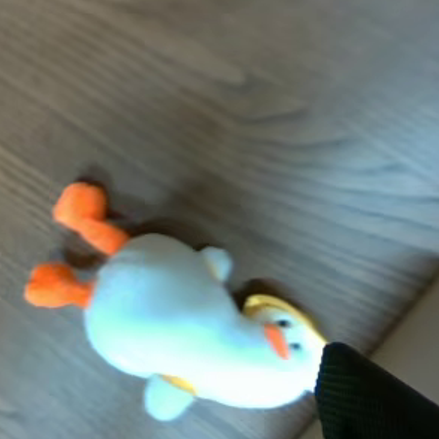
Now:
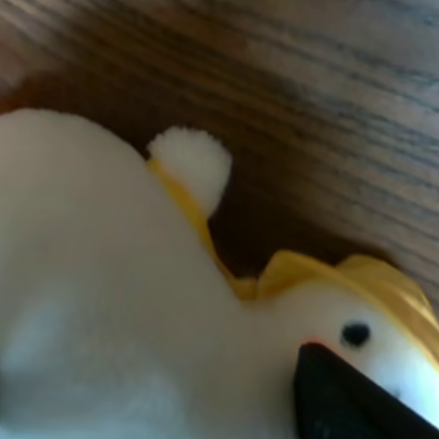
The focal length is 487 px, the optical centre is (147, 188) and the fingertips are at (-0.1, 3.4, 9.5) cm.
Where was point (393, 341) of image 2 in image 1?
[296, 325]
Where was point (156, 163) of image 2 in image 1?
[201, 256]
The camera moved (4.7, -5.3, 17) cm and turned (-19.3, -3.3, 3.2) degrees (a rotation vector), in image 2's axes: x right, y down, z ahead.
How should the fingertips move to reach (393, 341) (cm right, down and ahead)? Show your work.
Same point in image 1: (296, 325)
Lens distortion: small
Without the rotation = (296, 325) rotated by (19.3, 3.3, -3.2) degrees = (325, 149)
Disparity in y = 149 - 341 = -192 px
Pixels from centre = 149 - 188 = -39 px
Depth = (focal length · move down - pixels from centre · move ahead) / disparity = (487 · (-5.3) - (-39) · 17) / (-192) = (-2581.1 - (-663)) / (-192) = -1918.1 / (-192) = 10.0 cm
Right of the camera = (x - centre x) · depth / focal length = (393 - 147) · 10.0 / 487 = 5.1 cm
Down from the camera = (y - centre y) · depth / focal length = (341 - 188) · 10.0 / 487 = 3.1 cm
From the fingertips = (right, down, depth) - fingertips = (5.1, 3.1, 10.0) - (-0.1, 3.4, 9.5) = (5.2, -0.3, 0.5) cm
Between the fingers? no
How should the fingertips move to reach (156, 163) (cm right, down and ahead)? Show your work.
Same point in image 1: (201, 256)
Lens distortion: small
Without the rotation = (201, 256) rotated by (19.3, 3.3, -3.2) degrees = (230, 86)
Disparity in y = 86 - 163 = -77 px
Pixels from centre = 86 - 188 = -102 px
Depth = (focal length · move down - pixels from centre · move ahead) / disparity = (487 · (-5.3) - (-102) · 17) / (-77) = (-2581.1 - (-1734)) / (-77) = -847.1 / (-77) = 11.0 cm
Right of the camera = (x - centre x) · depth / focal length = (156 - 147) · 11.0 / 487 = 0.2 cm
Down from the camera = (y - centre y) · depth / focal length = (163 - 188) · 11.0 / 487 = -0.6 cm
From the fingertips = (right, down, depth) - fingertips = (0.2, -0.6, 11.0) - (-0.1, 3.4, 9.5) = (0.3, -4.0, 1.5) cm
Between the fingers? no
